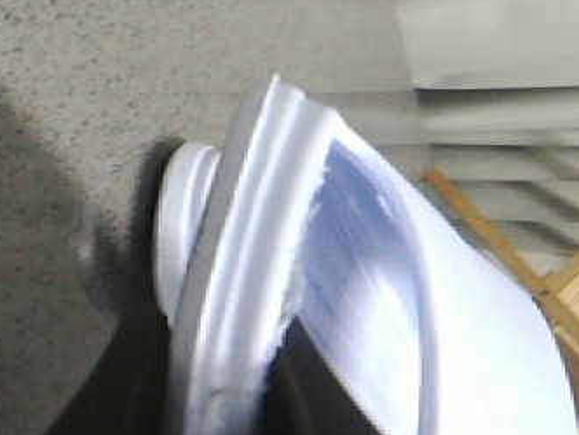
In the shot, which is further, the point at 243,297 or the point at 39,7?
the point at 39,7

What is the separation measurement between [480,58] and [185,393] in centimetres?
84.3

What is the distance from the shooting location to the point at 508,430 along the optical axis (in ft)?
0.472

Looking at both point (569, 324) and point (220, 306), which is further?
point (569, 324)

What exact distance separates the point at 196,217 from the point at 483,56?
64.1 centimetres

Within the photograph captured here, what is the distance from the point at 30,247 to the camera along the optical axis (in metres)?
0.273

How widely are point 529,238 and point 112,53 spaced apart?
1.035 meters

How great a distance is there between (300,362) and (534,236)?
1.205 metres

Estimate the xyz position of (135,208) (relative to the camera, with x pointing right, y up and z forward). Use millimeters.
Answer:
(-61, 3, 335)

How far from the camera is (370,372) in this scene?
148 millimetres

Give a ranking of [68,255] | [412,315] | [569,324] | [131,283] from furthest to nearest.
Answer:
[569,324] → [131,283] → [68,255] → [412,315]

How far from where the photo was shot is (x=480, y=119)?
1005 millimetres

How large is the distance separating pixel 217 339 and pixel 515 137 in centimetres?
99.2

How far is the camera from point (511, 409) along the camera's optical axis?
0.146 meters

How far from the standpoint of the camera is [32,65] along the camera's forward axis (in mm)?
267

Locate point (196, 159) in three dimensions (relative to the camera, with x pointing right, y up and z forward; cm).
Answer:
(-3.7, 2.3, 34.3)

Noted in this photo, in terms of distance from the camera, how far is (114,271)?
12.71 inches

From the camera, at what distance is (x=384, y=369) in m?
0.149

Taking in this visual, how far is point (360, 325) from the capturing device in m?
0.148

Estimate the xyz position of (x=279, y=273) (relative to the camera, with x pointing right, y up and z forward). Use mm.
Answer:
(-1, -6, 102)

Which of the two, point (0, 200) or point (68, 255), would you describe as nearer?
point (0, 200)

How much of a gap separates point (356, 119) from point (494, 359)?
538 mm

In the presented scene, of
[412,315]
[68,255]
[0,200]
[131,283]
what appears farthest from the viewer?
[131,283]
